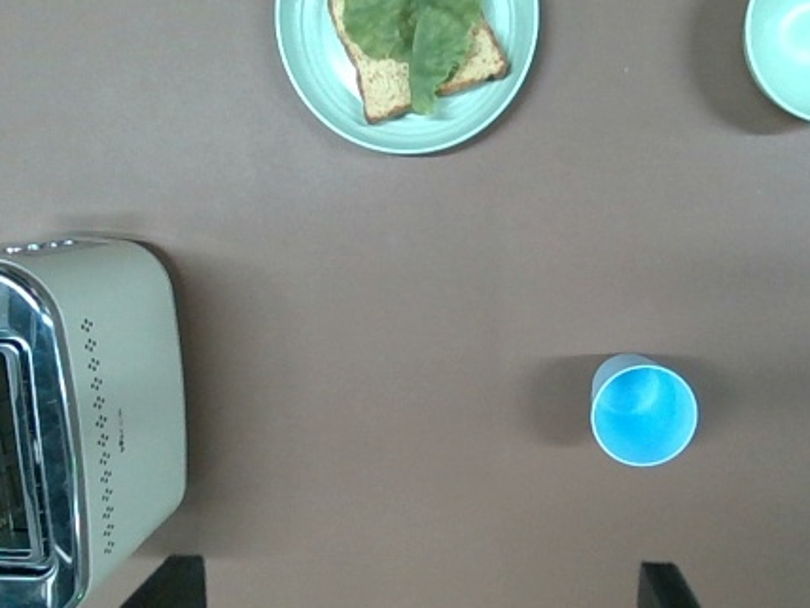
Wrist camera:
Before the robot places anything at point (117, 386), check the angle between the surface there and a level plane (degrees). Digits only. 89
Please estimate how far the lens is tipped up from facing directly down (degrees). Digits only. 12
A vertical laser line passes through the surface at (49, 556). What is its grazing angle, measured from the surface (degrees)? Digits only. 88
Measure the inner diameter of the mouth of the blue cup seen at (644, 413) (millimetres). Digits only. 69
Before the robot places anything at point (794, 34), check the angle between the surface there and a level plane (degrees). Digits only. 7
